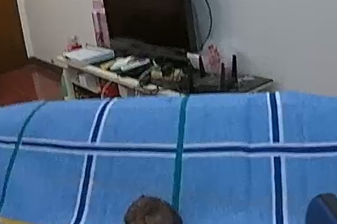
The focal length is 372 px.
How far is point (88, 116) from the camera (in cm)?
34.8
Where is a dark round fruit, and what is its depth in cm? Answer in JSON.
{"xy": [154, 221], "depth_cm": 24.4}
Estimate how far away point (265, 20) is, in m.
1.50
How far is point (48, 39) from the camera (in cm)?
376.0
